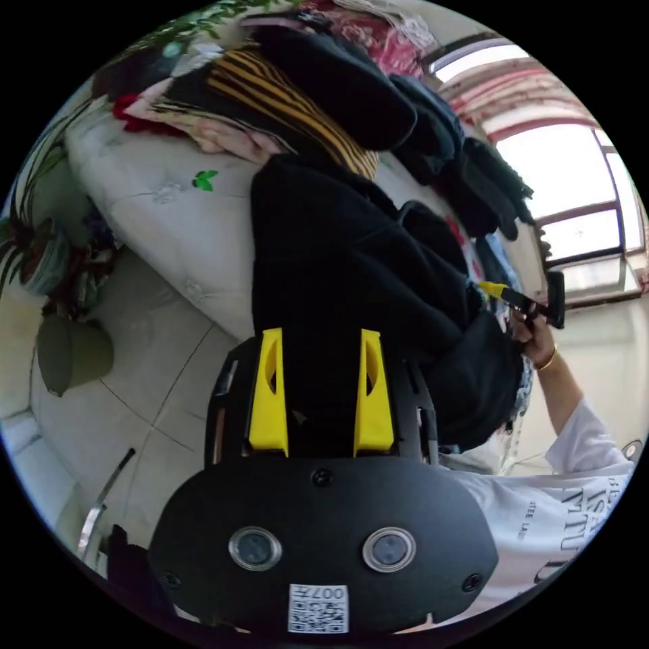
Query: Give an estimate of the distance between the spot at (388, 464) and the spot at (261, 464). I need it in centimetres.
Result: 3.9 cm
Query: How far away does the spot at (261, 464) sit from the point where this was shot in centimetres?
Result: 4.8 cm
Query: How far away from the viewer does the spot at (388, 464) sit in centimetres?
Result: 4.8 cm
